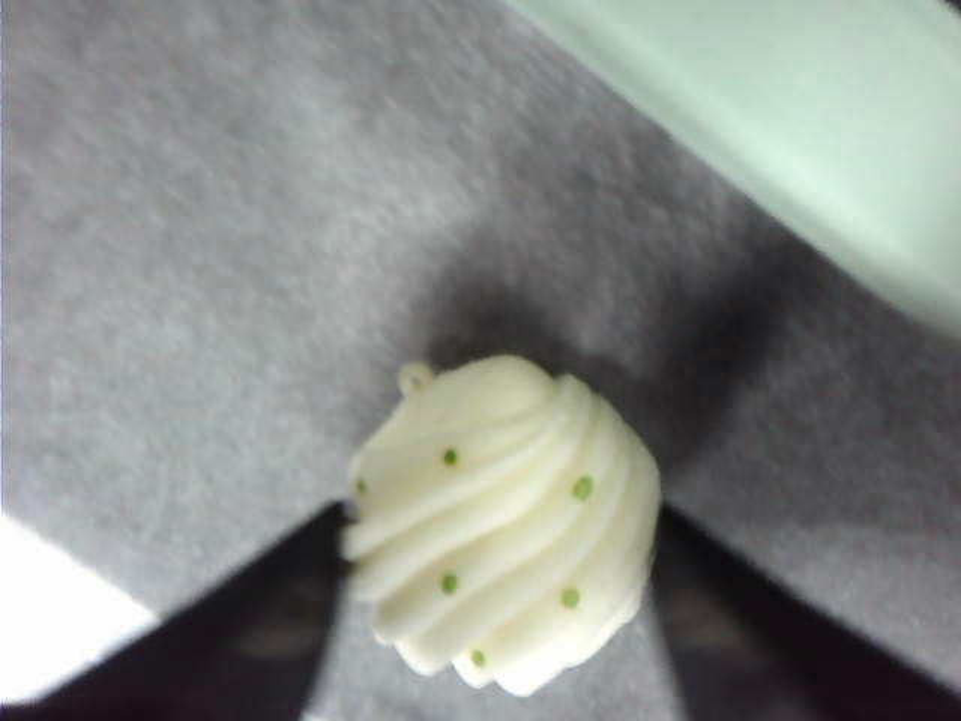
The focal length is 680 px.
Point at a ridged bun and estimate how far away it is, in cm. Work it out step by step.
Position in the image: (505, 518)
Edges: (466, 680), (532, 363)
Span in pixels = √((532 - 466)² + (680 - 363)²) = 324 px
Physical span ≈ 4.9 cm
Depth = focal length · physical span / span in pixels = 680 · 4.9 / 324 = 10.3 cm
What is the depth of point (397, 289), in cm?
11.7
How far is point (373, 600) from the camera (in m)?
0.104
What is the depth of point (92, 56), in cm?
11.1
